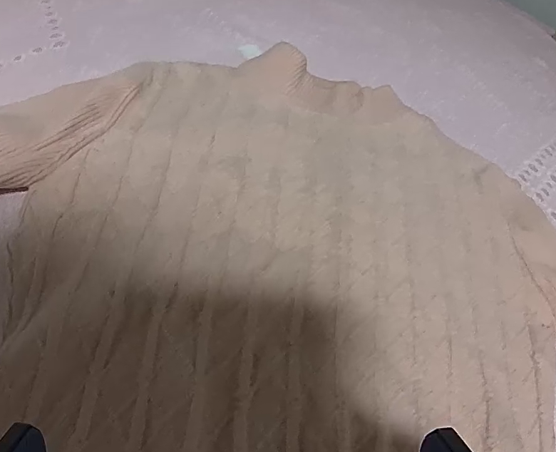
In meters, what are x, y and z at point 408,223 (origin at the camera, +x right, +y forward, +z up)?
(0.095, 0.312, 0.004)

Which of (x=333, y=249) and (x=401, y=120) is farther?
(x=401, y=120)

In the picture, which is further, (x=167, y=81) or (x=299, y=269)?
(x=167, y=81)

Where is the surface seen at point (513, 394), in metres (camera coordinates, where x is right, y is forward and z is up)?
(0.154, 0.237, -0.099)

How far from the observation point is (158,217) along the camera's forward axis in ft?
0.873

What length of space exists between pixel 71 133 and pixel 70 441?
0.748 feet

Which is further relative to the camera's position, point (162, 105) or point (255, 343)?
point (162, 105)

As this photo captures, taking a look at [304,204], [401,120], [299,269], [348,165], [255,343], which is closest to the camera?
[255,343]

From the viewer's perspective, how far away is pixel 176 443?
0.176 m

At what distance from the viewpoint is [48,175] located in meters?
0.273

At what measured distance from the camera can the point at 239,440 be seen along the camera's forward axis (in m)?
0.184

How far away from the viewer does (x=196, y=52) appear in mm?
425

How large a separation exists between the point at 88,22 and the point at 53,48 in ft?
0.236

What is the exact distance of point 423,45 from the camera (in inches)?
23.82

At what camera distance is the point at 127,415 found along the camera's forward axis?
183mm

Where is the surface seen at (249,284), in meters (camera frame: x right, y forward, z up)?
(-0.016, 0.242, -0.032)

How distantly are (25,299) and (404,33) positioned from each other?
0.624 m

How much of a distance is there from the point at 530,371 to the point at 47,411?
0.297 meters

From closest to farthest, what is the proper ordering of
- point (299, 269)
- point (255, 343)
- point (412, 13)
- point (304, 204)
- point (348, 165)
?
point (255, 343), point (299, 269), point (304, 204), point (348, 165), point (412, 13)

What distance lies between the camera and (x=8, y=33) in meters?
0.408

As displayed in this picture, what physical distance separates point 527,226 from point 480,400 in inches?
8.01

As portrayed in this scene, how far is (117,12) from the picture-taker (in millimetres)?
468

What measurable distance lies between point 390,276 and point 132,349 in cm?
16.2
